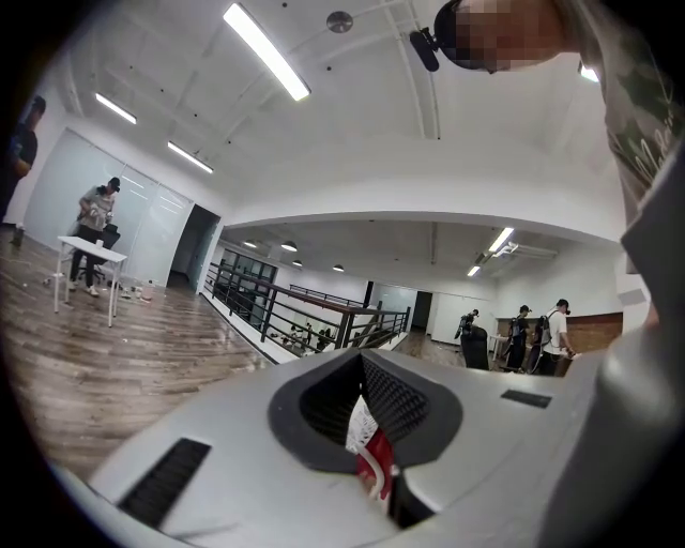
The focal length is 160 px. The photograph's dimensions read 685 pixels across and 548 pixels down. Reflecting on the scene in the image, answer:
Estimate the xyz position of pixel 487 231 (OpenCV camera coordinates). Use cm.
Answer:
(328.7, -88.5, 335.9)

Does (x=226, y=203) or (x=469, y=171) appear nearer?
(x=469, y=171)

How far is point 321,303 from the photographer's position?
5.929ft

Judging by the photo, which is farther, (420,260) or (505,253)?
(420,260)

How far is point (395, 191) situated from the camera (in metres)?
1.790

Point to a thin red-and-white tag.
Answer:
[370, 447]

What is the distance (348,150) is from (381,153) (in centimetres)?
63.6

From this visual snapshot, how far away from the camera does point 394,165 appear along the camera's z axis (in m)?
1.907

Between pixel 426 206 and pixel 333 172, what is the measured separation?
5.288ft

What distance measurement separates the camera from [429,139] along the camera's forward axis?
177.1 centimetres

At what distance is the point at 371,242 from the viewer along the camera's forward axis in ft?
18.908

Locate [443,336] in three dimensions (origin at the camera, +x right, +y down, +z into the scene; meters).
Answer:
(3.036, 2.452, 4.992)

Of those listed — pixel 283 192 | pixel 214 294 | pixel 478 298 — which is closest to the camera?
pixel 283 192

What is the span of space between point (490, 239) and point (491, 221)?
3.164 m

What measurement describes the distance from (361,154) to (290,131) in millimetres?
1493

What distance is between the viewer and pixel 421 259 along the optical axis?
6026 millimetres

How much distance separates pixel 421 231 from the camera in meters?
4.315

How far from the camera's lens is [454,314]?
506.6 centimetres
